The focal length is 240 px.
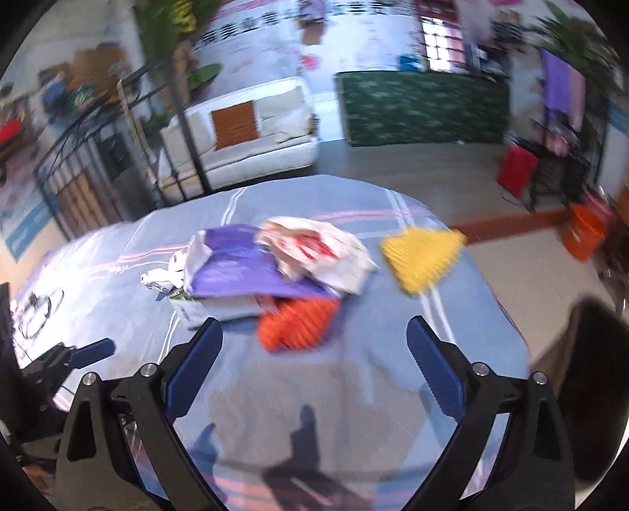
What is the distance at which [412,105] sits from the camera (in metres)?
1.782

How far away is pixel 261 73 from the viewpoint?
1924 millimetres

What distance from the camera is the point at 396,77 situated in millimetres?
1628

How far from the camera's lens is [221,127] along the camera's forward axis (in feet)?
5.218

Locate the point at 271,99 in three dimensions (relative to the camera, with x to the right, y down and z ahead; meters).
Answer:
(-0.334, -1.154, 1.509)

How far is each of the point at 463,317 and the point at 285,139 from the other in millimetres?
1396

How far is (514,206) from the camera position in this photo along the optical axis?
42.31 inches

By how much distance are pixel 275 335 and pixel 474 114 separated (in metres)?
2.683

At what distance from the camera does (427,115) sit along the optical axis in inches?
71.92

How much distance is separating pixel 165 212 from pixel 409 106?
215.4 cm

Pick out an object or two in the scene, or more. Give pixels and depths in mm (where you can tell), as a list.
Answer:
- red bin [517, 169]
- green patterned panel [425, 106]: 1775 mm
- purple bag [236, 267]: 235 mm
- white-and-red bag [319, 248]: 233 mm
- orange bucket [586, 232]
- white sofa [269, 158]: 1307 mm

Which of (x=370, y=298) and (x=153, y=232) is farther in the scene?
(x=153, y=232)

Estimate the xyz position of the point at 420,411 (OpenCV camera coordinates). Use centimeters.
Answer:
(7.9, 11.8, 14.2)

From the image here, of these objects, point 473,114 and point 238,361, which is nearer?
point 238,361

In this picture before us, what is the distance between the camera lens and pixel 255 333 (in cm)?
23.5

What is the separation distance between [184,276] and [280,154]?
1235 millimetres

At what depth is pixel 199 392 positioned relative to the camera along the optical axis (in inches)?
7.20

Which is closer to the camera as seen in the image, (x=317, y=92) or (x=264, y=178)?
(x=264, y=178)
